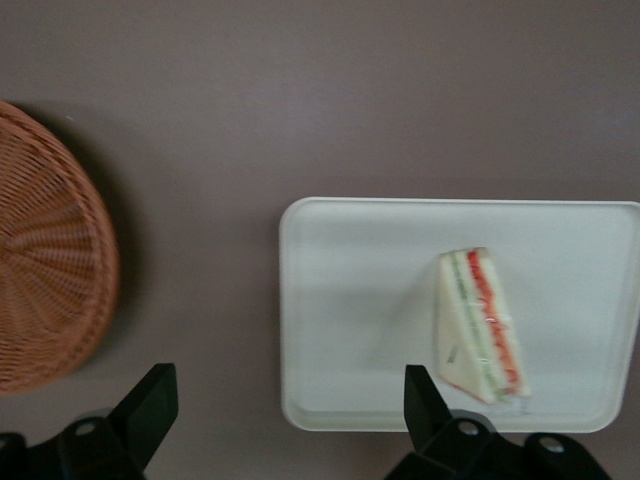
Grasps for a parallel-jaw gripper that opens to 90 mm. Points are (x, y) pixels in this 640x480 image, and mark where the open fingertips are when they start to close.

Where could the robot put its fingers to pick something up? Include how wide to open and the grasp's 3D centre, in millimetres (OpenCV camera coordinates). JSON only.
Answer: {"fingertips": [[446, 390], [534, 372]], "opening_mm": 81, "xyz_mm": [154, 125, 353]}

